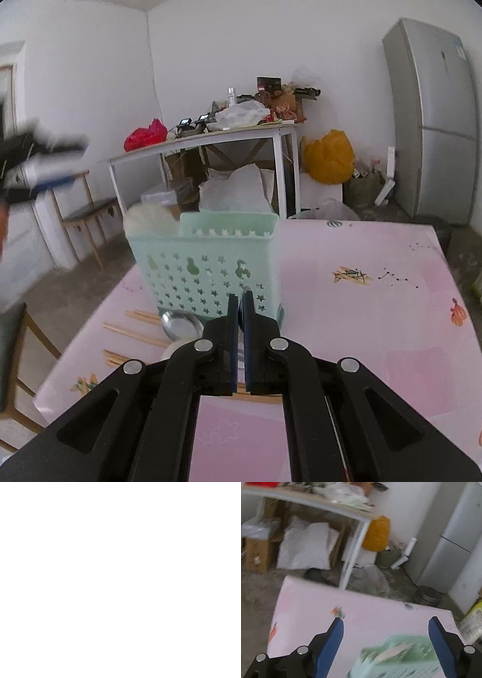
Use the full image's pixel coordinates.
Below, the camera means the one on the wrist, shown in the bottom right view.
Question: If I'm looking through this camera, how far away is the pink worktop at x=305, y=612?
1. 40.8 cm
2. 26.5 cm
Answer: 1

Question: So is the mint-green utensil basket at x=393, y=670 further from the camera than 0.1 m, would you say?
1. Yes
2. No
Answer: 1

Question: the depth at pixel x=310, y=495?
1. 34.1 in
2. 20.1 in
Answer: 1

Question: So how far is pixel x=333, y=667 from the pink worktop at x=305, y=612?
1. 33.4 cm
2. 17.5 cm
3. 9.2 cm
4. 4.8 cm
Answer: 2

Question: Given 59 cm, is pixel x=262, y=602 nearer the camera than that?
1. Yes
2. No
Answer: 2

